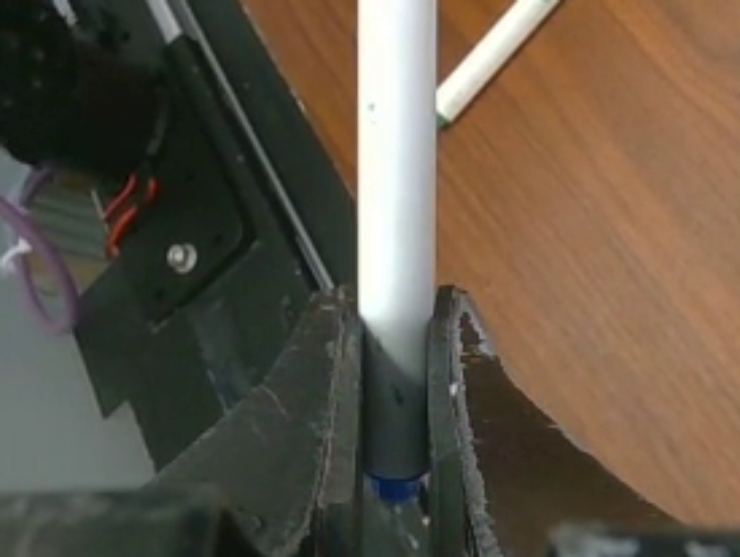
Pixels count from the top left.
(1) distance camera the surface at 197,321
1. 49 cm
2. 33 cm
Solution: 1. 49 cm
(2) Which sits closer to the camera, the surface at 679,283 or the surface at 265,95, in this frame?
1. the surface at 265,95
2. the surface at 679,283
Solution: 2. the surface at 679,283
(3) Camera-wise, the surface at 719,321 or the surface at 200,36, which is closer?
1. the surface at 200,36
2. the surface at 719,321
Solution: 2. the surface at 719,321
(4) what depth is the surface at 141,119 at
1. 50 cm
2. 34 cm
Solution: 1. 50 cm
